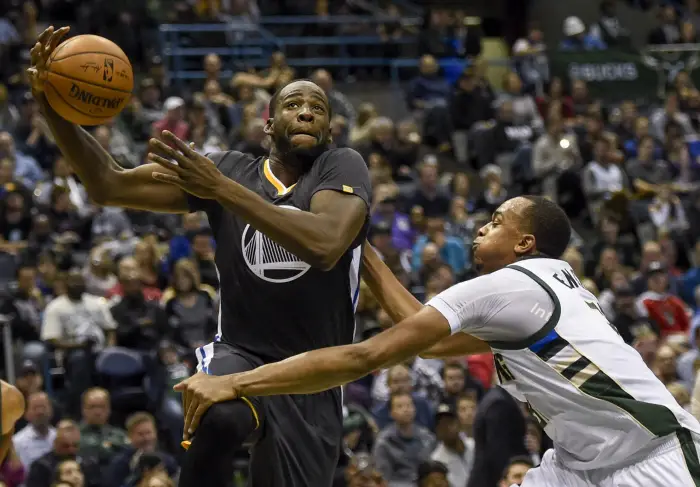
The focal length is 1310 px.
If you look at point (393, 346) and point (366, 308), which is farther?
point (366, 308)

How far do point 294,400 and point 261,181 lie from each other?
1.00 m

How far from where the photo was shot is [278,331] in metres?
5.68

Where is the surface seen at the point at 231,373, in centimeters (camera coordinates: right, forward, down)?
(-49, 544, 54)

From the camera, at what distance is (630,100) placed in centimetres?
2269

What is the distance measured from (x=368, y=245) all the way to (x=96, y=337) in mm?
6511

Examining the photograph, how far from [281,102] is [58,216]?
9.08 m

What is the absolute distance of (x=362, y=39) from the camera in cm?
2084

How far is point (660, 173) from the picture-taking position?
62.6 ft

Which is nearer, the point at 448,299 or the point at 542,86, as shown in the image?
the point at 448,299

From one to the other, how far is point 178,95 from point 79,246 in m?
3.65

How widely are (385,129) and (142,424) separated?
7491 millimetres

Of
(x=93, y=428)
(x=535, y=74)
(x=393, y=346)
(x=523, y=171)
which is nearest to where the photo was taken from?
(x=393, y=346)

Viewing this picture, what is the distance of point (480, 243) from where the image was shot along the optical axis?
5785 millimetres

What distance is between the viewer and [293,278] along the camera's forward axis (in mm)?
5668

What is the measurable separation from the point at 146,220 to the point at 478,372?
451cm

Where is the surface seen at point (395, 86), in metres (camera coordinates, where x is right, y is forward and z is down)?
(0.72, 20.75, -2.49)

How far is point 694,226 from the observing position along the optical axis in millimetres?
17516

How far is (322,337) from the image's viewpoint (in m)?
5.75

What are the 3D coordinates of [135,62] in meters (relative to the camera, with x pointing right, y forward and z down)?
(-3.08, 18.77, -2.60)

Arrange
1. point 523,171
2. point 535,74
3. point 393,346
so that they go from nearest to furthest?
point 393,346 → point 523,171 → point 535,74

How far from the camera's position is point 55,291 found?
13031 millimetres
